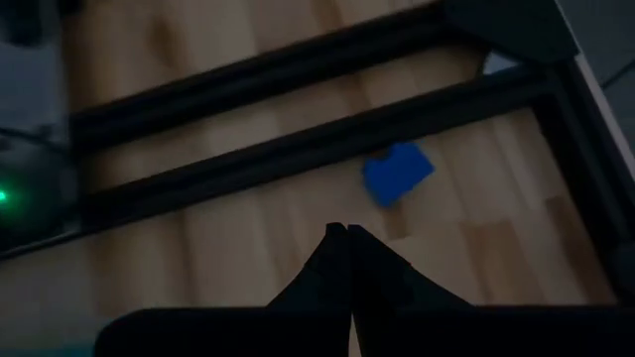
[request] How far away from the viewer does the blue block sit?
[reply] It's 0.177 m away.
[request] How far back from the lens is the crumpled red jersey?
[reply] This image doesn't seem to have a crumpled red jersey in it.
